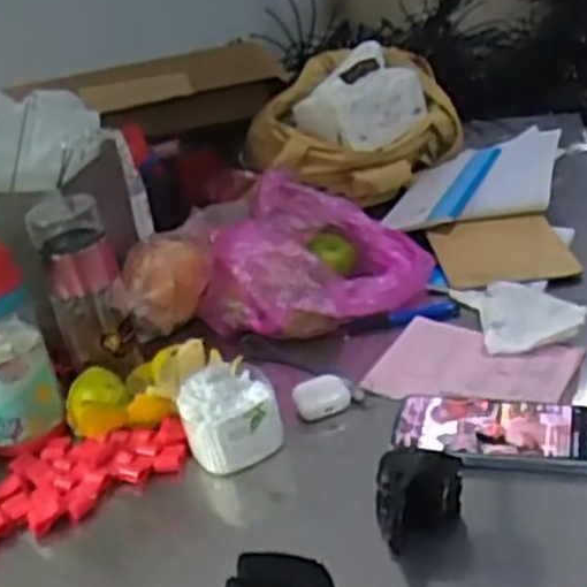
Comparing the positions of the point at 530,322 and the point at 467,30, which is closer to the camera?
the point at 530,322

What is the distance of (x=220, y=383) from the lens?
2.548 ft

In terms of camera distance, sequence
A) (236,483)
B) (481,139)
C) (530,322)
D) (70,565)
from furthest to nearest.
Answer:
1. (481,139)
2. (70,565)
3. (530,322)
4. (236,483)

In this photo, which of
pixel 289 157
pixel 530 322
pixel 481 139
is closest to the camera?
pixel 530 322

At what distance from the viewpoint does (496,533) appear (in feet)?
4.232

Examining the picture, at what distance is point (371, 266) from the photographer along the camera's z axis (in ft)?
3.284

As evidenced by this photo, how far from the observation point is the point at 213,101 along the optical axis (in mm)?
1183

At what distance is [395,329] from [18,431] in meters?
0.373

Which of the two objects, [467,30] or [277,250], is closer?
[277,250]

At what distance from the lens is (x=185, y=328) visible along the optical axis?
989mm

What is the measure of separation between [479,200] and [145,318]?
1.532ft

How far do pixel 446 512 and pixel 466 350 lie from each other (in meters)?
0.238

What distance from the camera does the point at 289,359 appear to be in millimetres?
897

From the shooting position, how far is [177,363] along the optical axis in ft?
2.854

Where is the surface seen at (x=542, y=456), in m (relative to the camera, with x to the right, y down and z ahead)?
(0.191, 0.125, 0.687)

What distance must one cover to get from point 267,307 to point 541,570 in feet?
2.285

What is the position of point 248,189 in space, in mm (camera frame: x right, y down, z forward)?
(-58, -133, 1146)

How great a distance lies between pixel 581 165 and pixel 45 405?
33.60 inches

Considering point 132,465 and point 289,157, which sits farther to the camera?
point 289,157

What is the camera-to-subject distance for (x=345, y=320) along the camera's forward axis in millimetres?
891

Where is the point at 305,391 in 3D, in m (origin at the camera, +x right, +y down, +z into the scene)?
(0.011, 0.086, 0.795)

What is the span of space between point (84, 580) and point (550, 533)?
0.681m

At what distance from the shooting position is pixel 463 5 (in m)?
1.663
